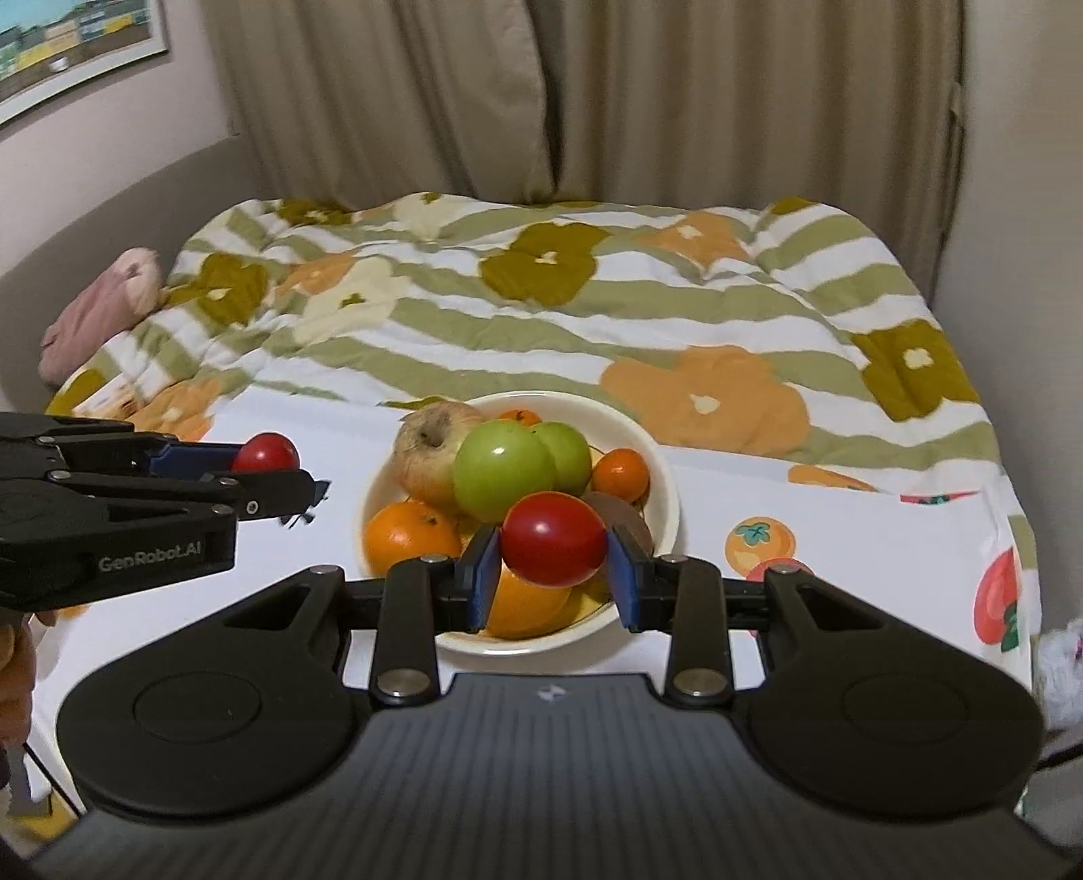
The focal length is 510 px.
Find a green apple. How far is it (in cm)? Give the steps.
Pixel: (501, 462)
Endpoints: (454, 496), (540, 440)
Apparent span = √((540 - 454)² + (496 - 440)²) = 103 px
Physical span ≈ 5.6 cm
Depth = focal length · physical span / apparent span = 510 · 5.6 / 103 = 27.7 cm
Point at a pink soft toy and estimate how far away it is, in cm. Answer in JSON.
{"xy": [126, 292], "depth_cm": 82.1}
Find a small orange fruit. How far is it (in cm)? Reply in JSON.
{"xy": [407, 530], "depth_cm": 26.5}
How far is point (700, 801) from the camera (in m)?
0.037
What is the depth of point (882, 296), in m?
0.752
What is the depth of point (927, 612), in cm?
23.2
